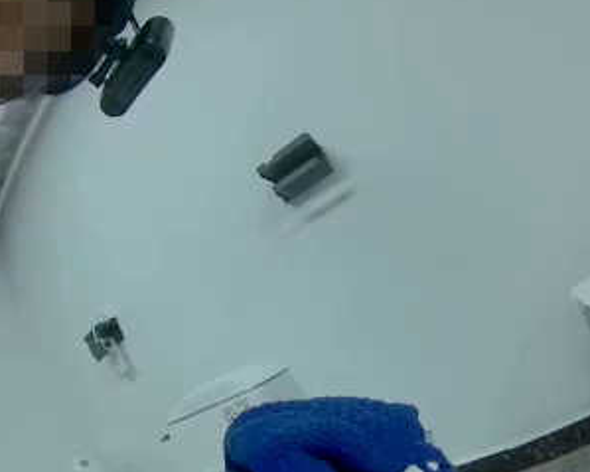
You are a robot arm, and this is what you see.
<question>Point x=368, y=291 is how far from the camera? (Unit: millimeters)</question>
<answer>780 mm.</answer>
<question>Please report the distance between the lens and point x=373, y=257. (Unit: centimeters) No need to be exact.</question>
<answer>78 cm.</answer>
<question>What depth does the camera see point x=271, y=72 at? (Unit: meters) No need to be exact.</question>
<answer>0.97 m.</answer>
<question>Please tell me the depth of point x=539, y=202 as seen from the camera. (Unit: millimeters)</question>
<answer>627 mm.</answer>
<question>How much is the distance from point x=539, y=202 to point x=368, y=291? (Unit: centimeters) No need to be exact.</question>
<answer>50 cm.</answer>
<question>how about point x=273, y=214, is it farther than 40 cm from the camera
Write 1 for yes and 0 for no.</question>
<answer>1</answer>
